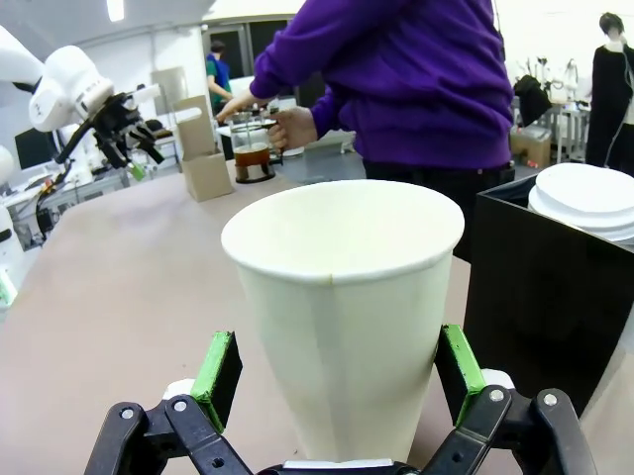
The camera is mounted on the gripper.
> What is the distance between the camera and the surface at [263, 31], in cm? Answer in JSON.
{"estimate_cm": 608.0}
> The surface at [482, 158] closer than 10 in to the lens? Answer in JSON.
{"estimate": false}
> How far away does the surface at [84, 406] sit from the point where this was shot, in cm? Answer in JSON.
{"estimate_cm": 24.9}
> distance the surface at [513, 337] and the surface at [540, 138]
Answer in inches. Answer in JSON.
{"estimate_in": 183.2}
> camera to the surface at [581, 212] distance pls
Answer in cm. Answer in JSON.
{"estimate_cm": 16.1}
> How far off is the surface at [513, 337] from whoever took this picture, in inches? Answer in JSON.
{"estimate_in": 8.0}
